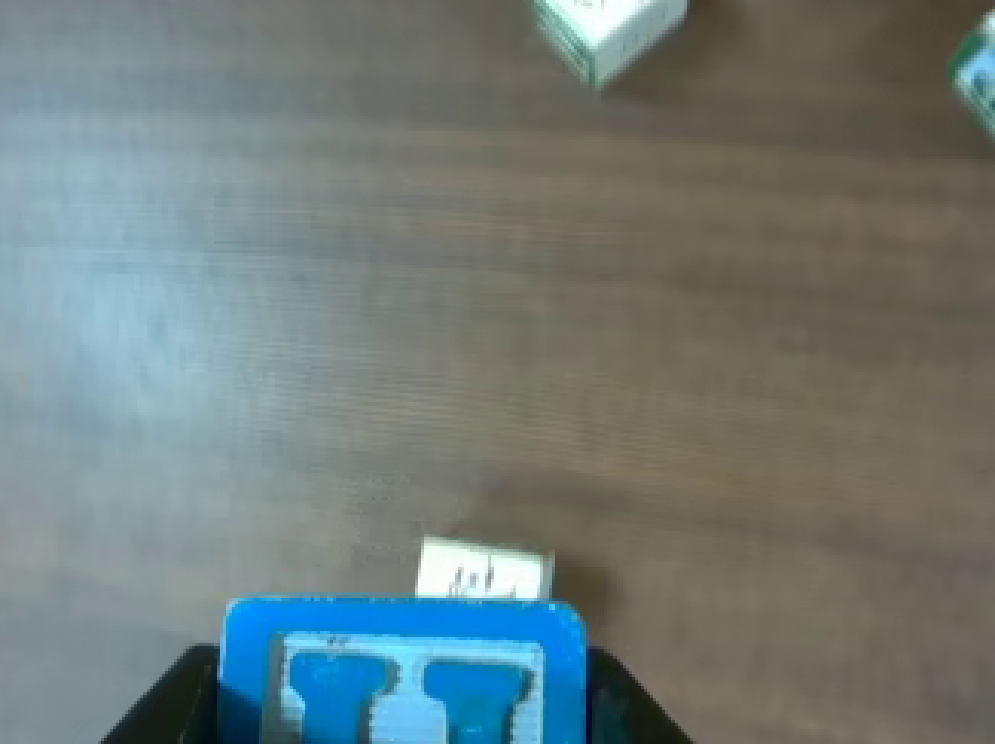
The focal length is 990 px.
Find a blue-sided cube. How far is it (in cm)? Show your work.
Position in the image: (398, 699)
Endpoints: (218, 740), (584, 740)
Apparent size = 584 - 218 = 366 px
Physical size ≈ 3.0 cm
Distance from the camera = focal length · physical size / apparent size = 990 · 3.0 / 366 = 8.1 cm
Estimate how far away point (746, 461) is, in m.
0.25
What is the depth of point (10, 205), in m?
0.31
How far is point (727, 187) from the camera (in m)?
0.26
